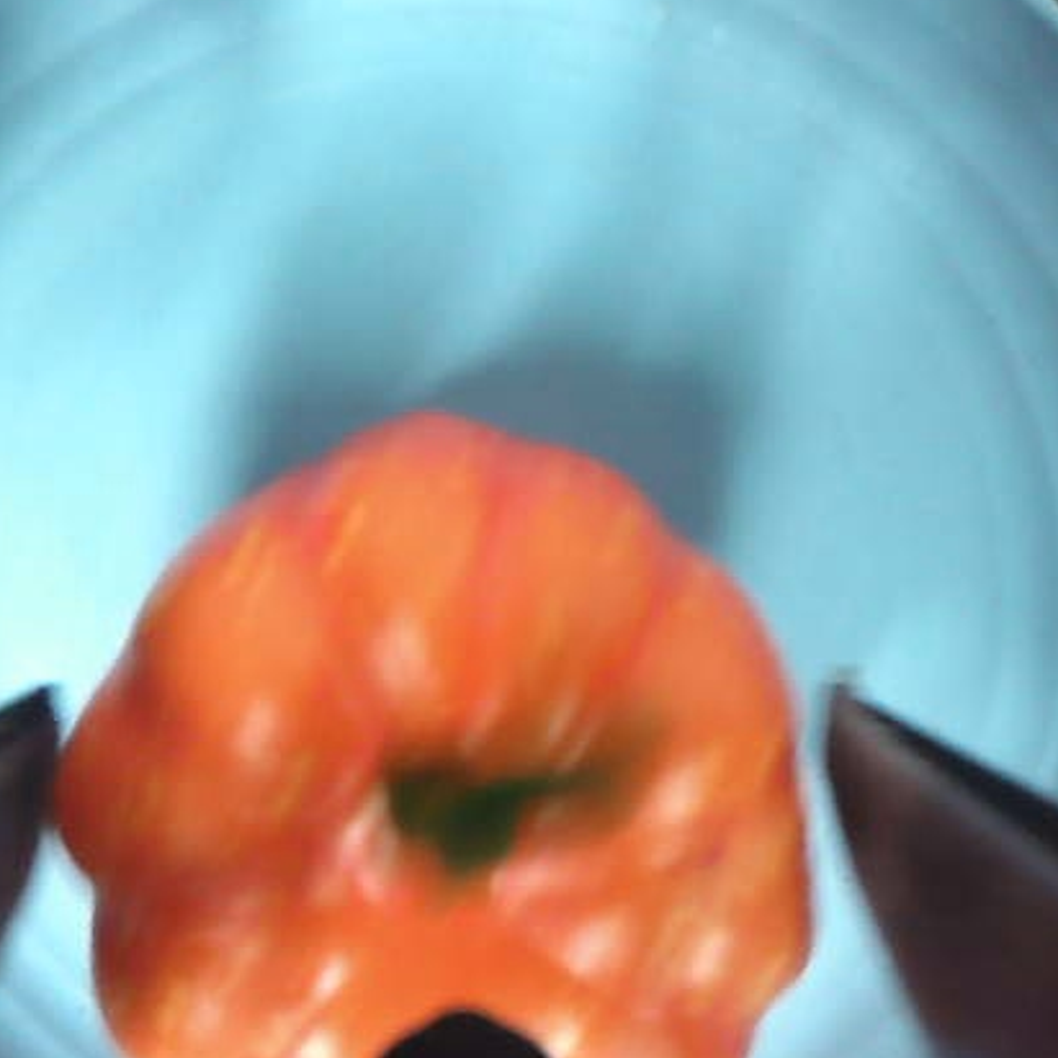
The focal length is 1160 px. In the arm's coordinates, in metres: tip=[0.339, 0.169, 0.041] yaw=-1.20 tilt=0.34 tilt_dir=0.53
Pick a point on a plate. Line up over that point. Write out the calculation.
Plate: pixel (724, 184)
Going straight down, the gripper lands at: (444, 715)
Gap right in the image: about 0.034 m
Gap up in the image: about 0.066 m
Image right, in the arm's axes = (cos(yaw), sin(yaw)) = (cos(-1.20), sin(-1.20)) = (0.362, -0.932)
Image up, in the arm's axes = (-sin(yaw), cos(yaw)) = (0.932, 0.362)
Move = gap right * image right + gap up * image up = 0.034 * (0.362, -0.932) + 0.066 * (0.932, 0.362) = (0.074, -0.008) m
New position = tip + move = (0.339, 0.169) + (0.074, -0.008) = (0.413, 0.161) m
Distance to move = sqrt(0.074^2 + (-0.008)^2) = 0.074 m
Lined up to begin with (within 0.02 m)? 0.074 >= 0.02, so no
